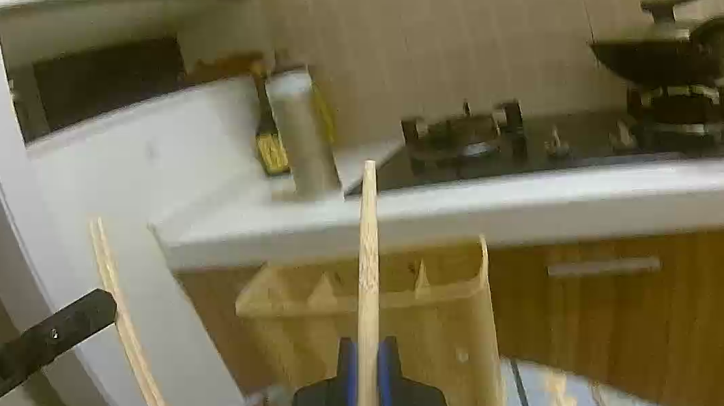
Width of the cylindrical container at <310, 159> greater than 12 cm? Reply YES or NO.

NO

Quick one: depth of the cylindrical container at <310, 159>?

63.2 cm

